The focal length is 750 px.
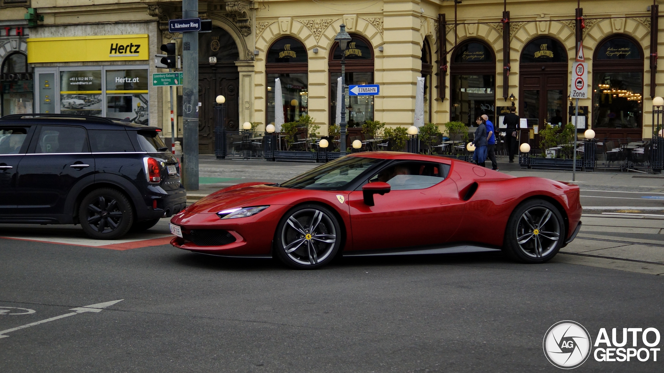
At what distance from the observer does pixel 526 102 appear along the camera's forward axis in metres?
28.7

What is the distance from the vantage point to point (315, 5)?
28109 mm

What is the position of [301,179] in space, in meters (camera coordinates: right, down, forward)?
(-0.34, -0.08, 8.25)

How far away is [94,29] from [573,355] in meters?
29.4

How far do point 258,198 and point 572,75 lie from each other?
11.4m

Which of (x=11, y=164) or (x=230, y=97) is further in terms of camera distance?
(x=230, y=97)

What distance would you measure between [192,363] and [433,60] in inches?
1023

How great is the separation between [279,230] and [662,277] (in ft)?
12.4

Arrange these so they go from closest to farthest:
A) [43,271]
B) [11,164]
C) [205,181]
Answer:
[43,271], [11,164], [205,181]

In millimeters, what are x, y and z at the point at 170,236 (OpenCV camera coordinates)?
(-2177, 675, 10086)

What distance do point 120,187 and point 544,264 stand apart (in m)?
5.27

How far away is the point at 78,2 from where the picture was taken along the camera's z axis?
30.9 m

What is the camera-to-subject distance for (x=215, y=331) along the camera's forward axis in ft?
17.3

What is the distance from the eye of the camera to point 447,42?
2953 cm

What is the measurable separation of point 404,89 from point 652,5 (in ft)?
30.0

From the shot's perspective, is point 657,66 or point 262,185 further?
point 657,66

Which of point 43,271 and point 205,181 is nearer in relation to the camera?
point 43,271

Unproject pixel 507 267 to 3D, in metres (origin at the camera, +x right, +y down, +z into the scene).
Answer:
(1.83, 0.84, 7.83)

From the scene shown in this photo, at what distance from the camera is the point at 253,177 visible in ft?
64.7

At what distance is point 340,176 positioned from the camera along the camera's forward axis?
7.94 metres

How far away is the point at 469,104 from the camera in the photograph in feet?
97.6

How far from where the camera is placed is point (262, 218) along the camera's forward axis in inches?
287

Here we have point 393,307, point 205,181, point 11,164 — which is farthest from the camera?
point 205,181
